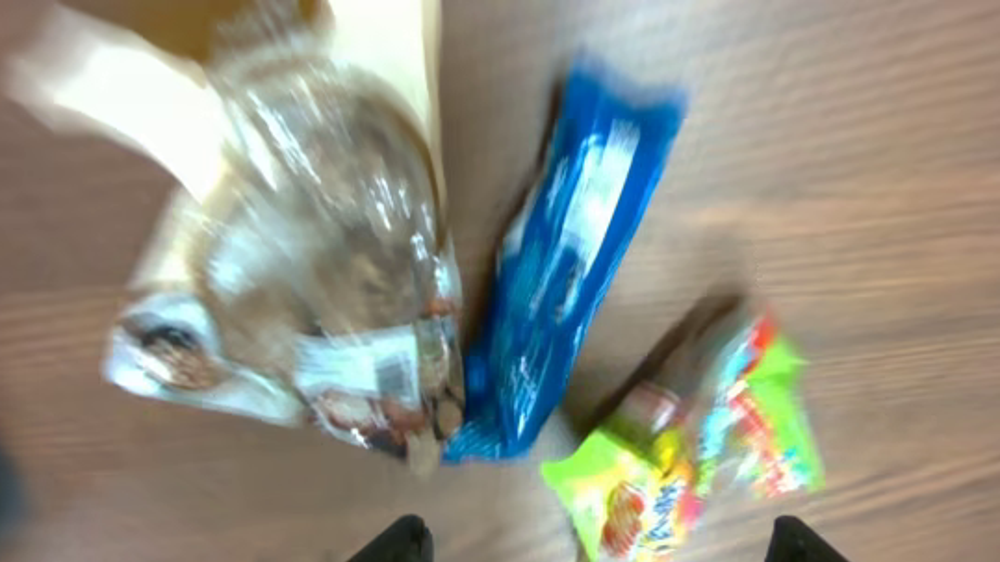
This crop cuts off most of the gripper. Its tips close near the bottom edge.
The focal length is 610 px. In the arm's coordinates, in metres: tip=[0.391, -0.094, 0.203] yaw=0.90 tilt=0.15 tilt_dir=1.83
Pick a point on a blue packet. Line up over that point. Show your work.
Blue packet: at (564, 243)
Spot straight below the gripper: (552, 286)
Offset right in the picture ~ 0.004 m
Offset up in the picture ~ 0.019 m
Picture right, in the arm's axes = (cos(yaw), sin(yaw)) = (cos(0.90), sin(0.90)) = (0.622, 0.783)
Picture up, in the arm's axes = (-sin(yaw), cos(yaw)) = (-0.783, 0.622)
Move = offset right * picture right + offset up * picture up = 0.004 * (0.622, 0.783) + 0.019 * (-0.783, 0.622) = (-0.012, 0.015) m
Target = tip + move = (0.391, -0.094) + (-0.012, 0.015) = (0.379, -0.079) m
Length of the move = sqrt((-0.012)**2 + 0.015**2) = 0.019 m
Lined up to begin with (within 0.02 m)? 0.019 < 0.02, so yes
